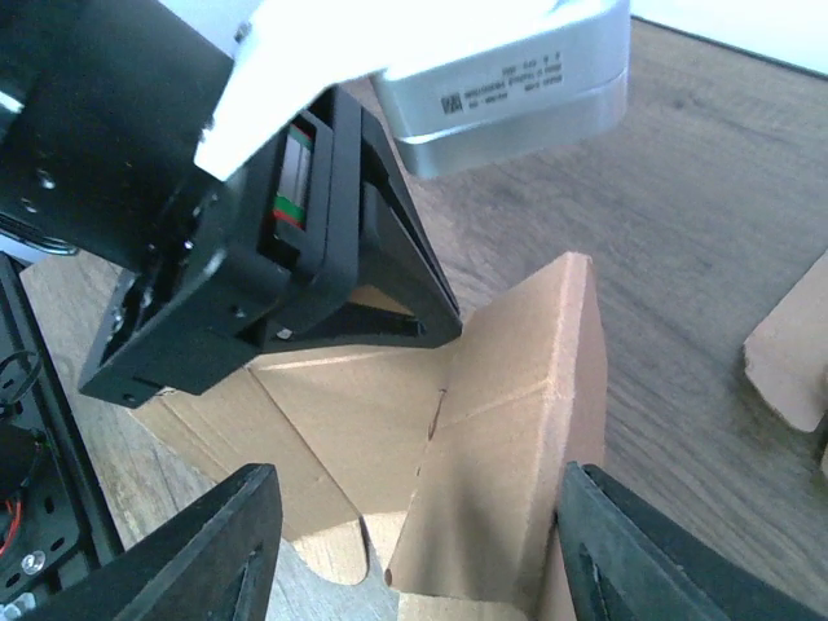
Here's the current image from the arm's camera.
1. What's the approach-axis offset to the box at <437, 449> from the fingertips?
The axial distance from the jaws to the box at <437, 449> is 4.7 centimeters.
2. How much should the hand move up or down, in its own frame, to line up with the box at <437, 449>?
The up/down move of the end effector in its own frame that lines it up with the box at <437, 449> is 2.9 centimeters down.
